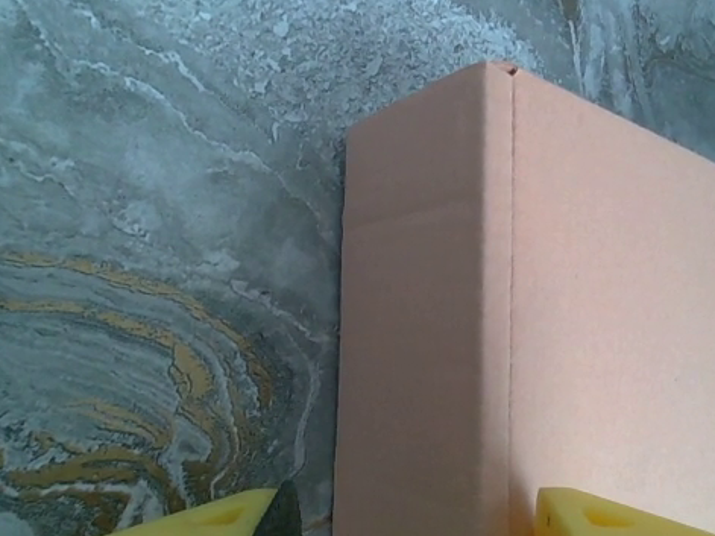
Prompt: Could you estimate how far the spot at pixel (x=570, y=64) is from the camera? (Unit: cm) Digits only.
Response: 18.0

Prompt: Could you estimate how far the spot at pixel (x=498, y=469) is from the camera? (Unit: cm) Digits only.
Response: 8.6

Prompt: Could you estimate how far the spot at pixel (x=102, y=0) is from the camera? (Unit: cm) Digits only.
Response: 10.1

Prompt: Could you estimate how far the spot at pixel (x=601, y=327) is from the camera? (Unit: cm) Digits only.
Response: 10.5

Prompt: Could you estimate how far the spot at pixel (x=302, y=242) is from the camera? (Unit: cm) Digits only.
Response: 11.8

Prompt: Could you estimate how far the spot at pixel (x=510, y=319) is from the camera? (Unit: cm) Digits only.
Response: 9.0

